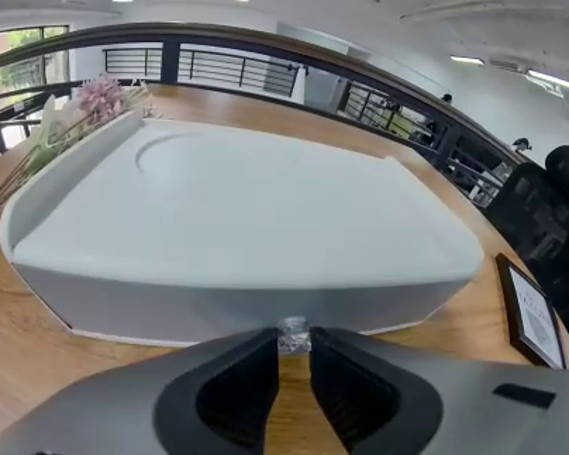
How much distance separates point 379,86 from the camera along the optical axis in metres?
0.69

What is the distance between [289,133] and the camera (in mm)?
432

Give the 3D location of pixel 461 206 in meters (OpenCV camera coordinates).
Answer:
(0.413, -0.050, 0.404)

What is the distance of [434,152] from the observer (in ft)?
2.81

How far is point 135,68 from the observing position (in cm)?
445.3

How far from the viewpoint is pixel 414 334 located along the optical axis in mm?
151

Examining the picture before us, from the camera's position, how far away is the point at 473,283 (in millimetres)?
212

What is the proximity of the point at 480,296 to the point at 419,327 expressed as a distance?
13.2cm

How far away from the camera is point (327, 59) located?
625 mm

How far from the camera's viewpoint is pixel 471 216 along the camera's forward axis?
1.247 ft

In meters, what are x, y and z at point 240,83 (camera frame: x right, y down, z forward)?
(-1.281, -3.999, 5.226)

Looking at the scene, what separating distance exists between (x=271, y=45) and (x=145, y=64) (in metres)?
6.68

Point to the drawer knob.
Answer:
(295,331)
